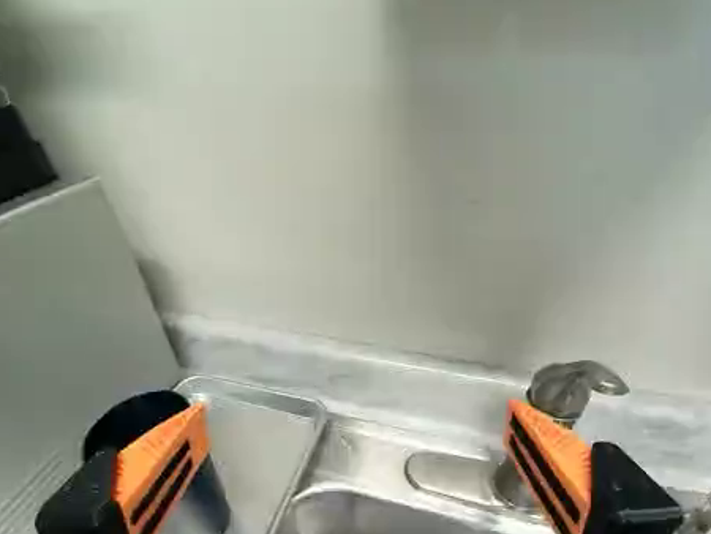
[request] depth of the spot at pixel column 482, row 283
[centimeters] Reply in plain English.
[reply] The spot at pixel column 482, row 283 has a depth from the camera of 42.2 centimetres.
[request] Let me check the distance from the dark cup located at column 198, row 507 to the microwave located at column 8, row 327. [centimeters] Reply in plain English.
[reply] Between the dark cup located at column 198, row 507 and the microwave located at column 8, row 327, the distance is 23.5 centimetres.
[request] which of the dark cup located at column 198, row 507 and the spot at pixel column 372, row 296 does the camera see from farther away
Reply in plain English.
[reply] Of the dark cup located at column 198, row 507 and the spot at pixel column 372, row 296, the one sitting further away is the spot at pixel column 372, row 296.
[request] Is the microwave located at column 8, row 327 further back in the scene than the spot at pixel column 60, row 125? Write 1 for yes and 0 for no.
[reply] 0
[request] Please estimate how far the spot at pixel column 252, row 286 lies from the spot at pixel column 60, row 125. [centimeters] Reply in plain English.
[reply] The distance separating the spot at pixel column 252, row 286 and the spot at pixel column 60, row 125 is roughly 29.1 centimetres.
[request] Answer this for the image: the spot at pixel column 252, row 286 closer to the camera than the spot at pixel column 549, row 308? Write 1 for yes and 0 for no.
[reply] 0
